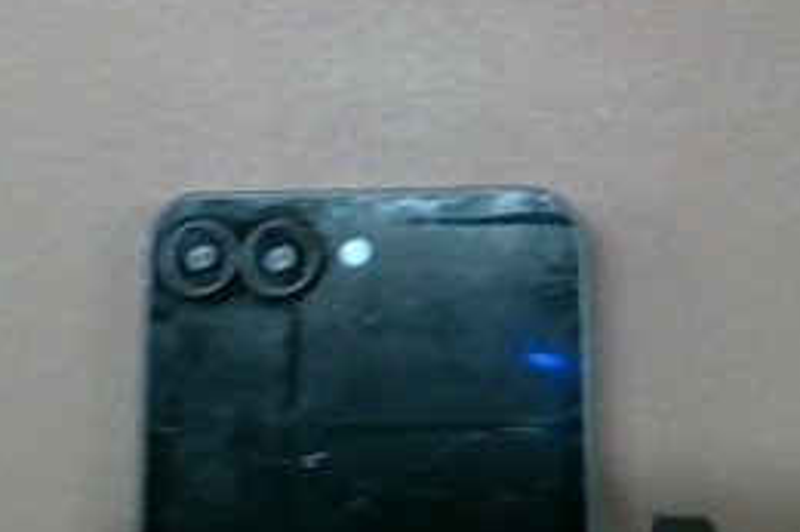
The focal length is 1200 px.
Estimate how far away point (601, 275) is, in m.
0.203
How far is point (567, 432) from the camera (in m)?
0.187
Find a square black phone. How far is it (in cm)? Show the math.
Position in the image: (364, 478)
Edge pixels: (147, 449), (590, 462)
Size in the image = √((590 − 147)² + (462 − 449)²) = 443 px
True size ≈ 7.2 cm
Depth = focal length × true size / size in the image = 1200 × 7.2 / 443 = 19.5 cm
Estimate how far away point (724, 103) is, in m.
0.205
